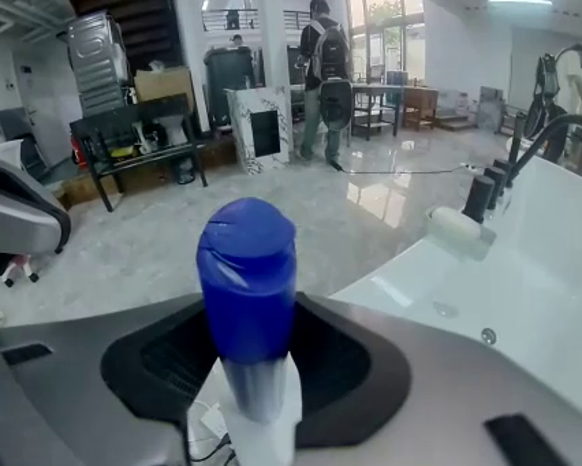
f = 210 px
Estimate the distance between the camera and the spot at pixel 246,116. Answer in a sentence.

The spot at pixel 246,116 has a depth from the camera of 1.6 m.

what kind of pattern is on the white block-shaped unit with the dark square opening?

It has a marble-like pattern of dark veins on white.

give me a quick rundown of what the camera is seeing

A gripper holds a blue and silver object next to a white tub with dark fittings, in a bright room with a shiny grey floor, tables and a person wearing a backpack in the background.

Does the spot at pixel 215,114 lie farther from the camera than the spot at pixel 100,243? Return a boolean.

True

For the spot at pixel 440,264 and the blue bottle at pixel 249,282, how much farther from the camera is the first? Answer in a sentence.

The front-to-back separation from the blue bottle at pixel 249,282 back to the spot at pixel 440,264 is 0.2 m.

need distance the spot at pixel 215,114 to the blue bottle at pixel 249,282
Answer in a sentence.

The vector from the spot at pixel 215,114 to the blue bottle at pixel 249,282 has a length of 2.7 m.

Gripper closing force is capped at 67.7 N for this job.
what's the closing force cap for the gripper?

67.7 N

